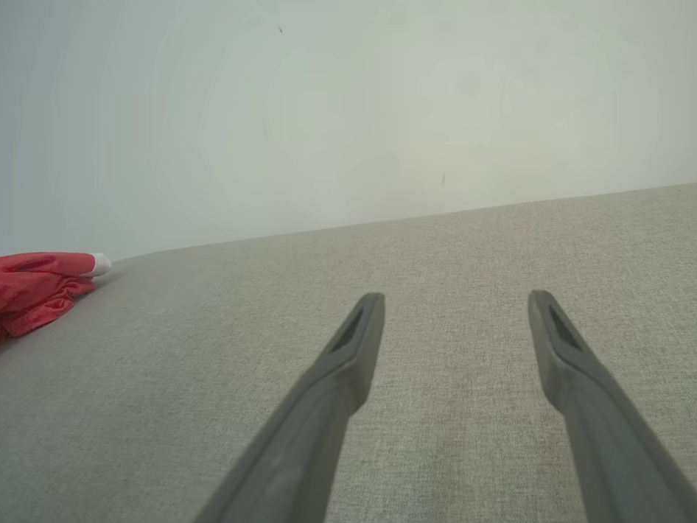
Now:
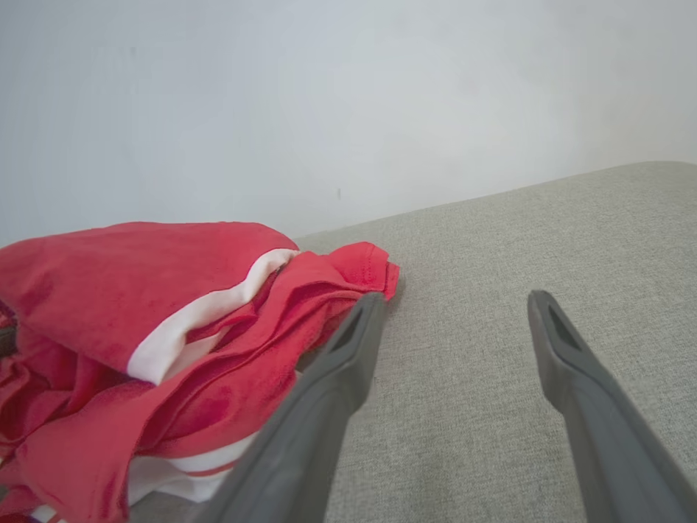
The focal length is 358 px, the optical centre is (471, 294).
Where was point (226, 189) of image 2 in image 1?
[344, 167]
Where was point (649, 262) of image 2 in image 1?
out of view
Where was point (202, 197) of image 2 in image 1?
[322, 173]
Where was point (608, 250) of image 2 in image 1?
out of view
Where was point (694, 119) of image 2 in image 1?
out of view
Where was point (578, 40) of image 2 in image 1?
out of view
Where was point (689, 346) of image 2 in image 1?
out of view
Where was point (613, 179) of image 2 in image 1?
out of view
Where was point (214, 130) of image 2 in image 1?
[342, 111]
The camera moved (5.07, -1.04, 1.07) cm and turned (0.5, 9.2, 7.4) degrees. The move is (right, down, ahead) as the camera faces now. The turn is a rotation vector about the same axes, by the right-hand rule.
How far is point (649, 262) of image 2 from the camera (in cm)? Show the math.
Same point in image 1: out of view, so can't triangulate
Depth by eye: about 25.7 cm
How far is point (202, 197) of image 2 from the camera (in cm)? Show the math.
Same point in image 1: (322, 173)
Lens distortion: too large to triangulate
Depth by eye: about 54.6 cm
